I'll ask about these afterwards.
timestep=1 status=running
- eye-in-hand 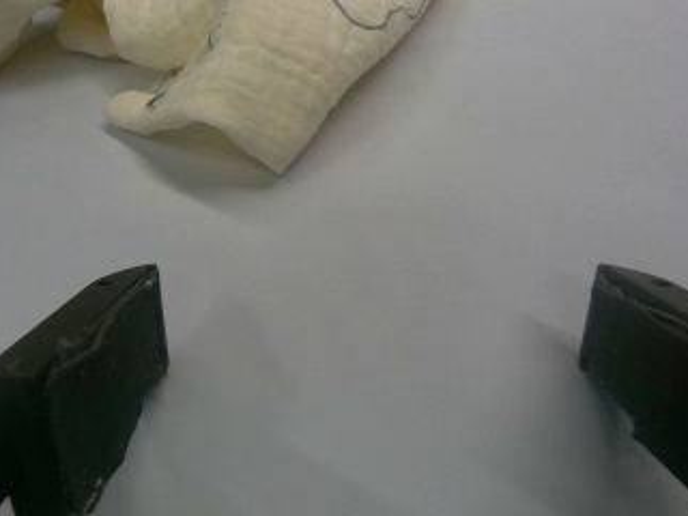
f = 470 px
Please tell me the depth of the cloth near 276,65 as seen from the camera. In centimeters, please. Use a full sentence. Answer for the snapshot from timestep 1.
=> The photo places the cloth near 276,65 at a depth of 12.7 cm.
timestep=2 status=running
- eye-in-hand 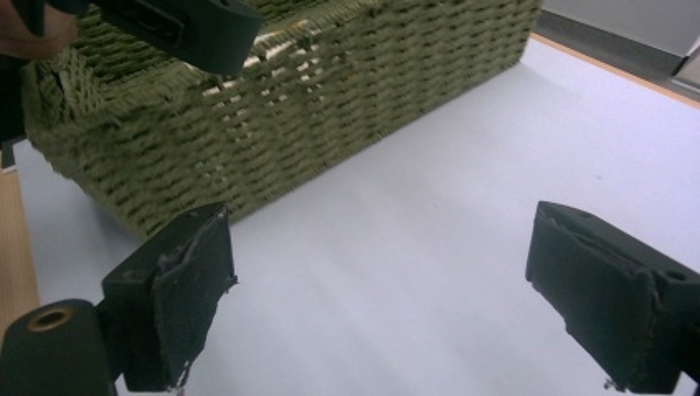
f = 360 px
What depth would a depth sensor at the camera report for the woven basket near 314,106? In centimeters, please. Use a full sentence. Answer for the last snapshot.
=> Along the camera's viewing axis, the woven basket near 314,106 is 23.7 cm out.
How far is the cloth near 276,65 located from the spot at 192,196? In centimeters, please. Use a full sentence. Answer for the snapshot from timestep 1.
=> Measured in 3D, the distance from the cloth near 276,65 to the spot at 192,196 is 4.3 cm.
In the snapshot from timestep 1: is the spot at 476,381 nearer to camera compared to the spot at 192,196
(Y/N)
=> Y
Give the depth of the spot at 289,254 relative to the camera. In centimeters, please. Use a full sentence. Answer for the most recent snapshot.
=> The distance from the camera to the spot at 289,254 is 24.7 cm.
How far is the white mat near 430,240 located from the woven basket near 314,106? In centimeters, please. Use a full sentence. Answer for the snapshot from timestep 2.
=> As the crow flies, the white mat near 430,240 to the woven basket near 314,106 is 12.0 cm.
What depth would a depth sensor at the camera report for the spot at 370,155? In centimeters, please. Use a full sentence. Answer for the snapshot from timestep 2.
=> From the lens, the spot at 370,155 is about 29.8 cm away.
